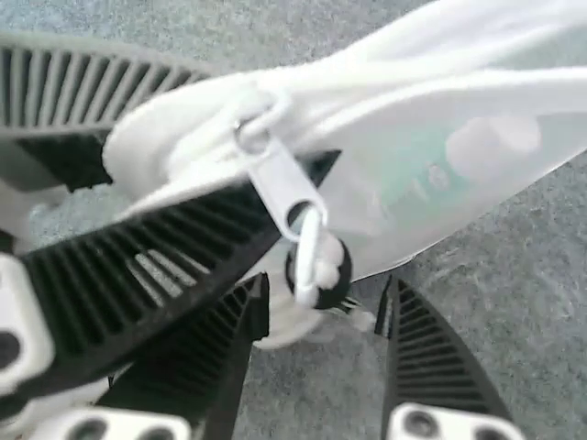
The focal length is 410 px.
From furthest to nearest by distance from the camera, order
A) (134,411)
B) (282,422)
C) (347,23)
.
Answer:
(347,23) > (282,422) > (134,411)

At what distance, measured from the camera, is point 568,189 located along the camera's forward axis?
28.9 centimetres

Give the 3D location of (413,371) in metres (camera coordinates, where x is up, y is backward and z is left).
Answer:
(-0.033, -0.092, -0.025)

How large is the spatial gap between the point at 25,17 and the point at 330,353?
1.418 feet

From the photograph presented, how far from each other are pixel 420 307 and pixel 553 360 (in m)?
0.191

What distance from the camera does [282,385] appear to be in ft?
0.832

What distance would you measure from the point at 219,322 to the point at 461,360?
0.061m

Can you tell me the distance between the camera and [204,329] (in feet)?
0.353

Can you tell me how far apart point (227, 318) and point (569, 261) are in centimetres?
25.2

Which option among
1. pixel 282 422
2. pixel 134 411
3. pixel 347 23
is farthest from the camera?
pixel 347 23

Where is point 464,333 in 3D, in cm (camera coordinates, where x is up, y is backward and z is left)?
(-7.0, -26.0, -10.2)

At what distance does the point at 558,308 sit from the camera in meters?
0.263

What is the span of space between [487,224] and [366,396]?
139 mm

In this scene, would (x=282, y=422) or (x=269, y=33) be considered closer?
(x=282, y=422)

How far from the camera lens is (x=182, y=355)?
9.7 cm

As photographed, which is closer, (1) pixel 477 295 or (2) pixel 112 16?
(1) pixel 477 295

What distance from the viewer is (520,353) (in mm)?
255

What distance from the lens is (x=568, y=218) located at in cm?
28.2

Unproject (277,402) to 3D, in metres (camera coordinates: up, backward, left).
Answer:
(-0.110, -0.250, 0.014)

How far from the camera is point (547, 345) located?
0.840 feet

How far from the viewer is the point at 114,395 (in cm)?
8.2

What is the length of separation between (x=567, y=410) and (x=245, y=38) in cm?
38.0

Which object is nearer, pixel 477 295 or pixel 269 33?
pixel 477 295
